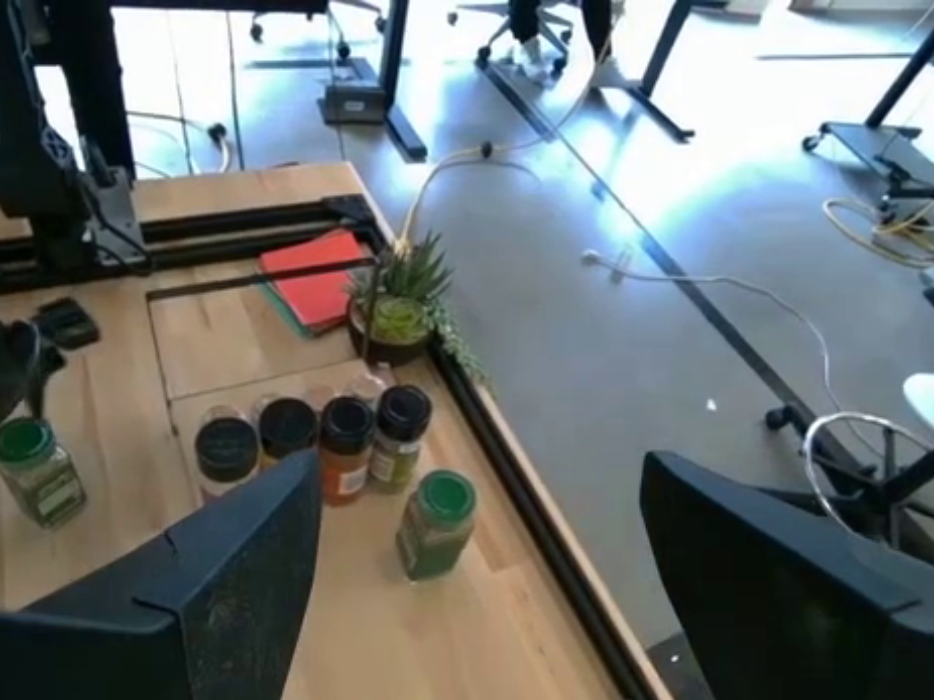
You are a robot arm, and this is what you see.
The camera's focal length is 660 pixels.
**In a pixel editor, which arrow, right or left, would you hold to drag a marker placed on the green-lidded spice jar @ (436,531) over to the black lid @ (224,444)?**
left

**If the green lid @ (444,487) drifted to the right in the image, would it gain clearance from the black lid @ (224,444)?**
yes

